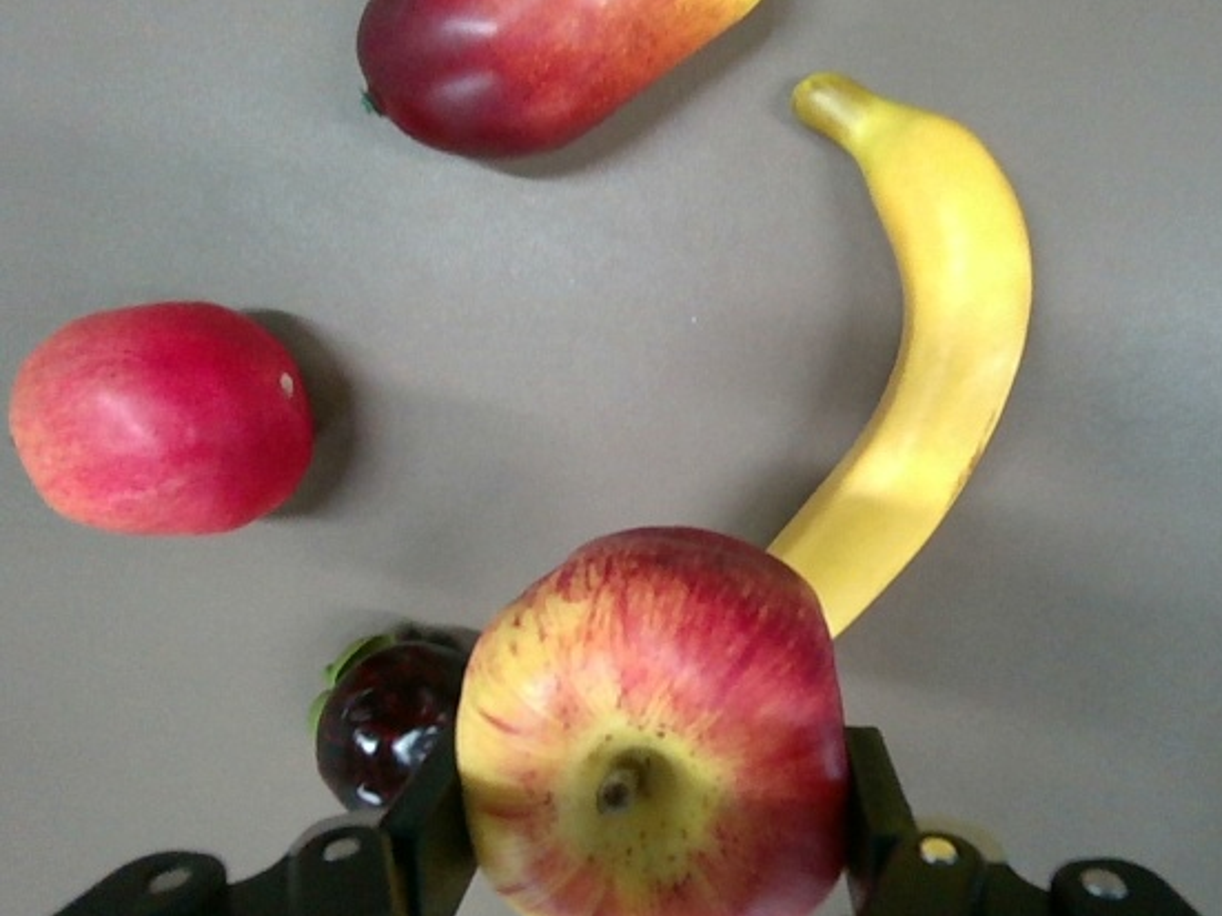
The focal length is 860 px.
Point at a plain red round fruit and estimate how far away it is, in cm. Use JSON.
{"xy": [160, 418], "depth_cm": 24.0}
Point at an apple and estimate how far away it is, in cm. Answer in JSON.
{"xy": [648, 728], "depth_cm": 12.9}
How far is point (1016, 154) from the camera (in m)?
0.275
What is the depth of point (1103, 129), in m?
0.272
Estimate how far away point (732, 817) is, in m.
0.129
